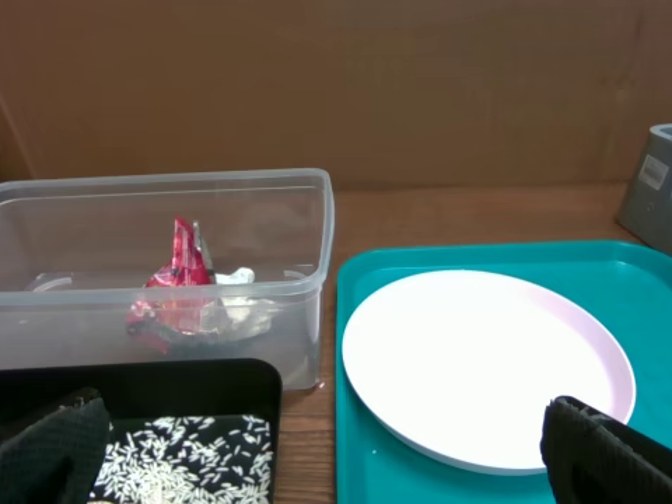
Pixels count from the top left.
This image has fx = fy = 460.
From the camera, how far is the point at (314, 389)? 31.6 centimeters.
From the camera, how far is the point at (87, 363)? 29.1 centimeters.
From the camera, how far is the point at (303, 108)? 57.2 centimeters.
